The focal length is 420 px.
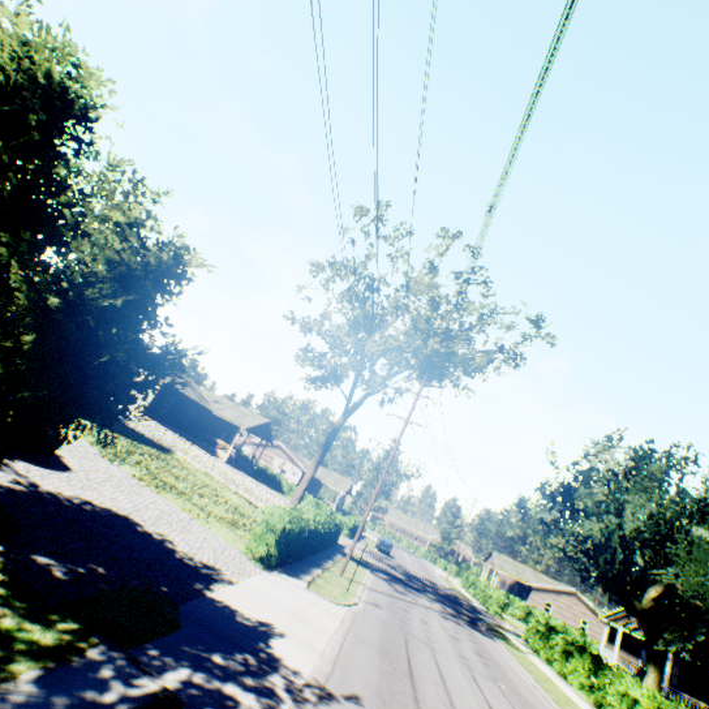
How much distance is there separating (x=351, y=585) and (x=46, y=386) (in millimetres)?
17988

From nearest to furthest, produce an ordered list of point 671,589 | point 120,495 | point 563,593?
point 120,495
point 671,589
point 563,593

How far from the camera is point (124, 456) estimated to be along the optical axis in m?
20.3

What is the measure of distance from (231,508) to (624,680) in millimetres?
21595

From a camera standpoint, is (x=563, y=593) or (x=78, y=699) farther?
(x=563, y=593)

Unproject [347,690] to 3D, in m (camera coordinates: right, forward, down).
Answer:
(-0.16, 9.25, 7.41)

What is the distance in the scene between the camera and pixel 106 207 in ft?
24.8

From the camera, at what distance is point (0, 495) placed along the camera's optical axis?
30.4 ft

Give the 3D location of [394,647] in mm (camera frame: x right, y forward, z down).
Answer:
(1350, 14229, 9950)

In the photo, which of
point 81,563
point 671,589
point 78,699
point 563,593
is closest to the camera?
point 78,699

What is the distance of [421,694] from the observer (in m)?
11.2

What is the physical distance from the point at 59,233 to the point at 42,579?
594 cm

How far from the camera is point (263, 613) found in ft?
36.8

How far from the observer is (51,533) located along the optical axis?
8998 millimetres

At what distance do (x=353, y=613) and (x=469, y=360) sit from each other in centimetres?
2358

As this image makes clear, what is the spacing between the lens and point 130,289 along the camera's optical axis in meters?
6.91

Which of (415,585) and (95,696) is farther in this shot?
(415,585)

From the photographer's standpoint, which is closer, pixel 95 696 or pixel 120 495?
pixel 95 696

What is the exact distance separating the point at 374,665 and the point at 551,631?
22222mm

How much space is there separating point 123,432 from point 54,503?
1703 cm

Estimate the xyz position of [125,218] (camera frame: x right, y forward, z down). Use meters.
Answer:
(-4.08, 7.43, -2.43)

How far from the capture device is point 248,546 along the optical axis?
16.3 m

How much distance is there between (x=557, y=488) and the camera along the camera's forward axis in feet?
87.4
